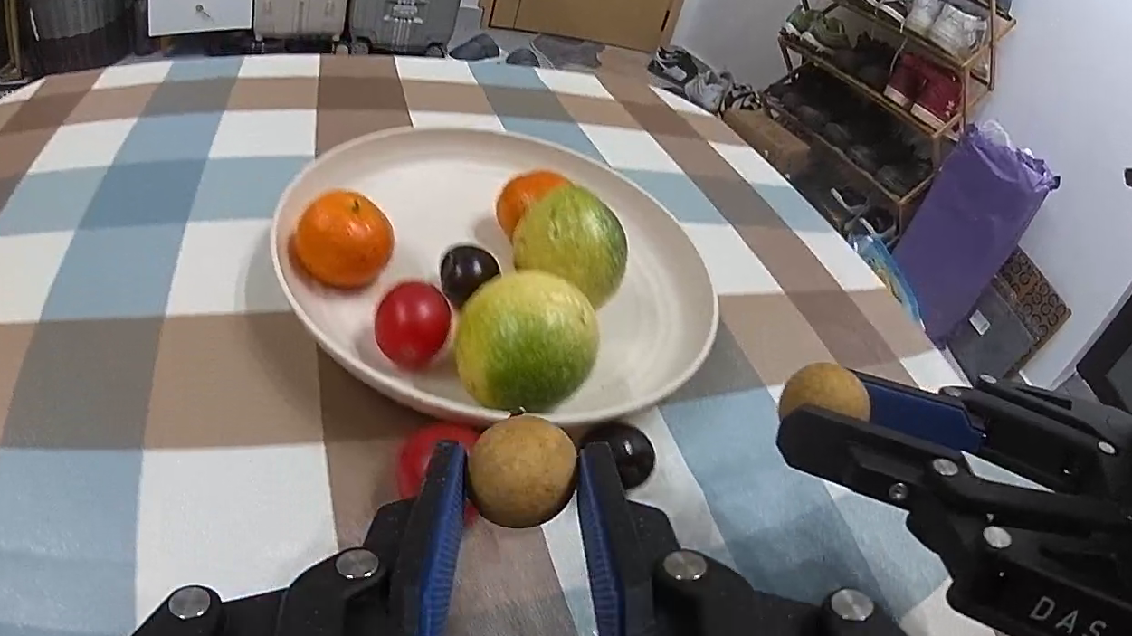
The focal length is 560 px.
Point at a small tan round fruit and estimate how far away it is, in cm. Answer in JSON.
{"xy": [521, 469], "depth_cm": 12.0}
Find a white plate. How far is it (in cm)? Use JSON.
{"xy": [652, 280], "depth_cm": 33.4}
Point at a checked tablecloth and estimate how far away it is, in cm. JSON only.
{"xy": [85, 382], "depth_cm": 19.7}
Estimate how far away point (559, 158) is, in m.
0.38
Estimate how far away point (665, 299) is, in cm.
32.4
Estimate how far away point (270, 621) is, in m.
0.07
